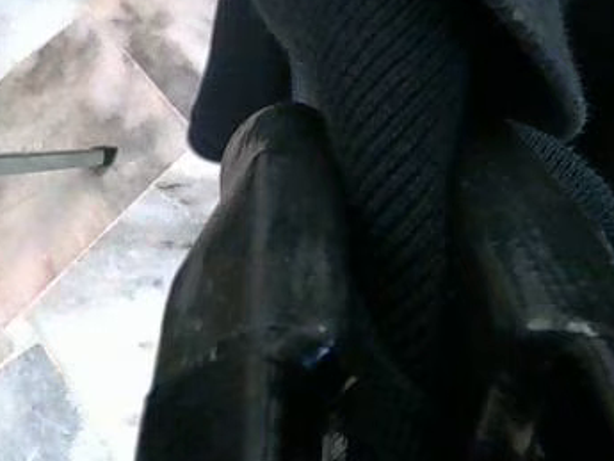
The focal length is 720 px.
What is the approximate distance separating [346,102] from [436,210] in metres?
0.013

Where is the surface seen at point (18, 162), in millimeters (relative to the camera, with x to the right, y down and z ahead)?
(-308, -72, 745)

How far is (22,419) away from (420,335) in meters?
0.829

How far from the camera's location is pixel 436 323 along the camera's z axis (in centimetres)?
6.4

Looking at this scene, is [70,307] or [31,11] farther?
[31,11]

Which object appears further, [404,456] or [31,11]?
[31,11]

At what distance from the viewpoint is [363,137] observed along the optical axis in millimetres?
65

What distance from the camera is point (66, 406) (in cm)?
80.4

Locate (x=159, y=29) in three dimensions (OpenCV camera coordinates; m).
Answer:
(-0.227, -0.309, 1.066)

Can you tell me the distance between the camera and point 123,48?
104.8 cm

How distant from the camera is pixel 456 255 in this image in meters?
0.062

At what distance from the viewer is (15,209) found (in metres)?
0.922

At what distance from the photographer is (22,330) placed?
2.778 feet

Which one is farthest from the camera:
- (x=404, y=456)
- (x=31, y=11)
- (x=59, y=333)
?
(x=31, y=11)

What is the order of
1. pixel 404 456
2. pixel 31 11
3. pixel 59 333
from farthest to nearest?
pixel 31 11 > pixel 59 333 > pixel 404 456

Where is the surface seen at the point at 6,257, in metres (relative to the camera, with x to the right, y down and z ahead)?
(-0.380, 0.034, 0.892)

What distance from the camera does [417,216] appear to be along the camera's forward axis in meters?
0.064

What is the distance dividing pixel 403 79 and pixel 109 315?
0.831 m

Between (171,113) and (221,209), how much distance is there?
955 millimetres

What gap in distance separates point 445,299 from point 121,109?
3.230 feet

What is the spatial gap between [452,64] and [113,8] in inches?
44.29

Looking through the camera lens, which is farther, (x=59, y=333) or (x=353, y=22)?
(x=59, y=333)

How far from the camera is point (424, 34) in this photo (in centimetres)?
6.4
